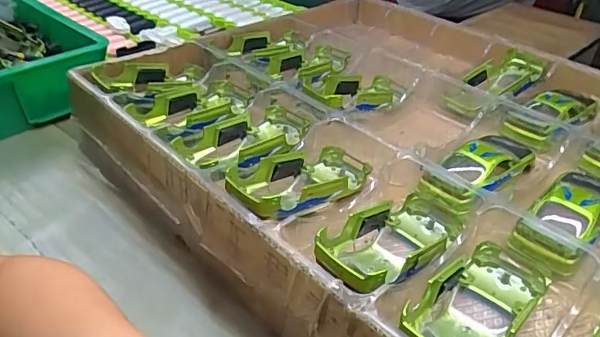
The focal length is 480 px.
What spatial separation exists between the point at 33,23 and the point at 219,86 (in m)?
0.360

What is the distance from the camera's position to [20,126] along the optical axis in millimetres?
574

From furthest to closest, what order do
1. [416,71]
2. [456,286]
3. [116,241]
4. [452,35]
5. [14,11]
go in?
[14,11] > [452,35] > [416,71] > [116,241] > [456,286]

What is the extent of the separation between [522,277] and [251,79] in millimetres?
347

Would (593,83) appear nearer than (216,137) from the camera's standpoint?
No

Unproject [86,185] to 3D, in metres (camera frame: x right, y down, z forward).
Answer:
(-0.220, 0.018, 0.497)

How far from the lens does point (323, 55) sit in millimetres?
619

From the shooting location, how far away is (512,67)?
59.0 cm

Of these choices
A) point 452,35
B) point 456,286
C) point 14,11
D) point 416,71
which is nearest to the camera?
point 456,286

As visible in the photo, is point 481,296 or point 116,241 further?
point 116,241

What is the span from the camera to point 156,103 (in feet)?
1.630

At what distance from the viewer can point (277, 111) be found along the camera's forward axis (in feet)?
1.578

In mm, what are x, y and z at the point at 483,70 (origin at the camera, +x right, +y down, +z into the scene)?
(220, -117, 576)

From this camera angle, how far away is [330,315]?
277 mm

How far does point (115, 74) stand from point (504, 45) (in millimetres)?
464

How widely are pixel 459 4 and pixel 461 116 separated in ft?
5.578

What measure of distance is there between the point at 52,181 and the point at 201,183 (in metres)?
0.230

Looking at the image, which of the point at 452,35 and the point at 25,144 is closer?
the point at 25,144

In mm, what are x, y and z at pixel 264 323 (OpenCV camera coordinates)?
(-27, 118, 363)

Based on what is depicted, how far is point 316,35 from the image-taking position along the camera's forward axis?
60.5cm

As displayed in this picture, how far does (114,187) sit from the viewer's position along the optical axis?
1.606ft

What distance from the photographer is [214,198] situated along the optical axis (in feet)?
1.126

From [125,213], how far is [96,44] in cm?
26.6
